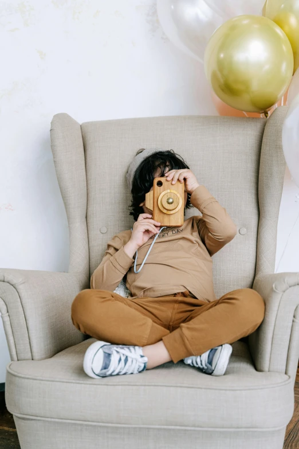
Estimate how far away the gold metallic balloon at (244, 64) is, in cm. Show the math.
Edge pixels: (248, 15), (249, 112)
Real size ≈ 25.7 cm
Size in the image = √((249 - 248)² + (112 - 15)²) = 97 px
Focal length ≈ 440 px
Depth = focal length × real size / size in the image = 440 × 25.7 / 97 = 116.6 cm
